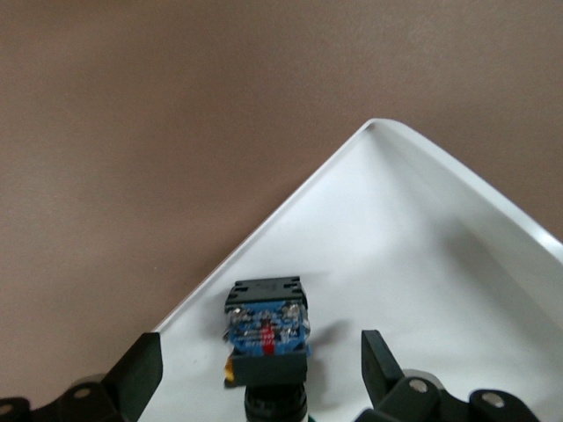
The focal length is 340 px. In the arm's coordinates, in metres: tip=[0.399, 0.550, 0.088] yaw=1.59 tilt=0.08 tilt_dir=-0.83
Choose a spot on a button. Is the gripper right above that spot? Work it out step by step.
Button: pixel (266, 327)
Spot straight below the gripper: (265, 315)
Gap right in the picture ≈ 0.000 m
Gap up in the picture ≈ -0.005 m
Picture right, in the arm's axes = (cos(yaw), sin(yaw)) = (cos(1.59), sin(1.59)) = (-0.019, 1.000)
Picture up, in the arm's axes = (-sin(yaw), cos(yaw)) = (-1.000, -0.019)
Move = gap right × picture right + gap up × picture up = 0.000 × (-0.019, 1.000) + (-0.005) × (-1.000, -0.019) = (0.005, 0.000) m
Goal = tip + move = (0.399, 0.550) + (0.005, 0.000) = (0.404, 0.550) m
Distance to move = √(0.005² + 0.000²) = 0.005 m
Lined up (within 0.02 m)? 0.005 < 0.02, so yes
